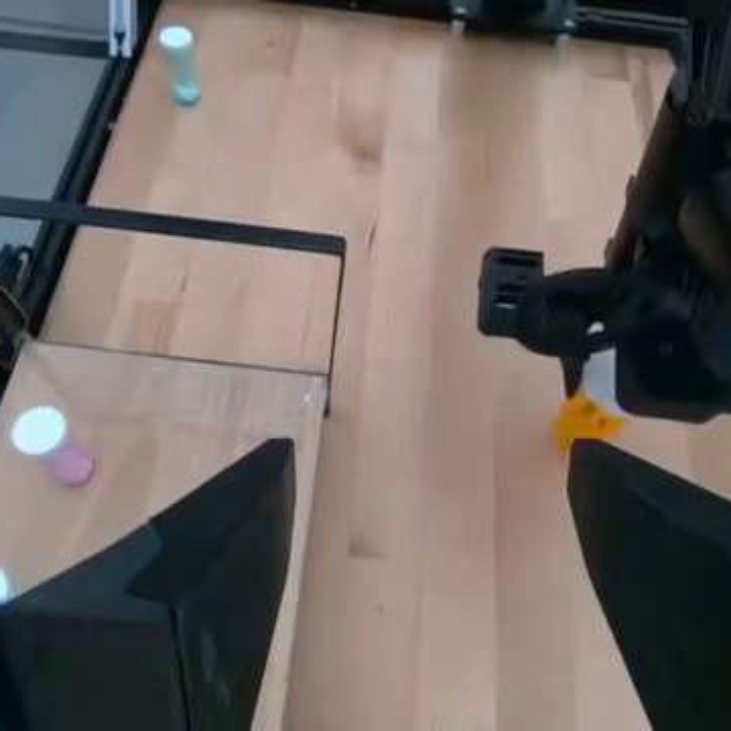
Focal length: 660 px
1. How big is the sideways gap from the hand to the round white cap at pixel (x=41, y=425), and which way? Round it.
17 cm left
2. Project the fingertip-to-round white cap at pixel (x=41, y=425) vector onto the approach axis: how long is it? Round it.
20 cm
